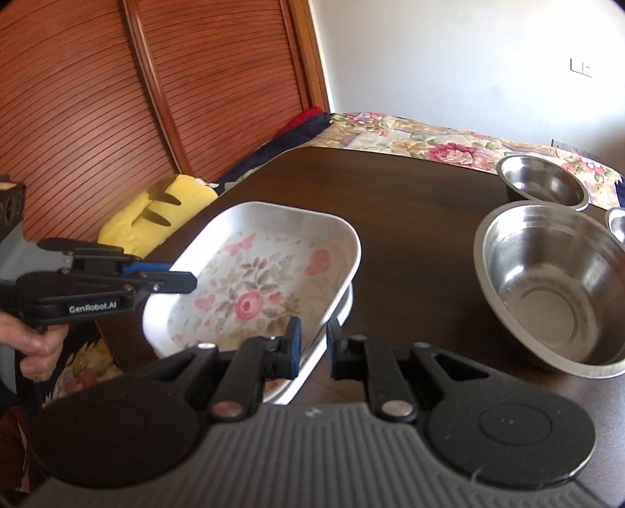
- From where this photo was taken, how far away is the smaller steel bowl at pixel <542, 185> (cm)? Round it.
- about 29 cm
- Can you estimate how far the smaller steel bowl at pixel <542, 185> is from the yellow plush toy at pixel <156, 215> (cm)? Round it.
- about 80 cm
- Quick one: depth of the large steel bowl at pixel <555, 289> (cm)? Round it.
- about 20 cm
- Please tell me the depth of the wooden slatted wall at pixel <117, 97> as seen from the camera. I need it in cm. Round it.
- about 60 cm
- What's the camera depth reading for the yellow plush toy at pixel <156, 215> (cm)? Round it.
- about 65 cm
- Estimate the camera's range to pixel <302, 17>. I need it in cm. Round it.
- about 158 cm
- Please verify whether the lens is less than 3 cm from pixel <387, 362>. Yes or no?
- no
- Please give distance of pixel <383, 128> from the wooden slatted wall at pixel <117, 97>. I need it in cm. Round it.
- about 110 cm
